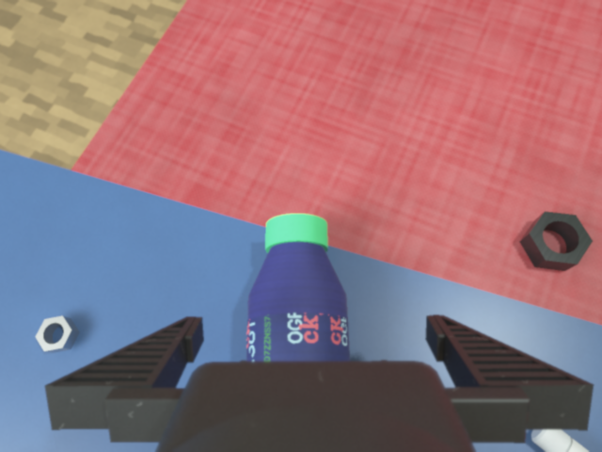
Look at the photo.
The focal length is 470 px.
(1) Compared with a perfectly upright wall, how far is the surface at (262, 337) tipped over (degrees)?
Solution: 54
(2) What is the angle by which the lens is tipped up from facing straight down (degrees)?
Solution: 21
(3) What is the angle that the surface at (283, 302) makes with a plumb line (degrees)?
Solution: 79
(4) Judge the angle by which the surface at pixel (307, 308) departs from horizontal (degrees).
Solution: 14
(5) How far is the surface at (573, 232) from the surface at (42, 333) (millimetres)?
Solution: 270
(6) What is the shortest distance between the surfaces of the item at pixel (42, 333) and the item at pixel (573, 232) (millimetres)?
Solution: 233
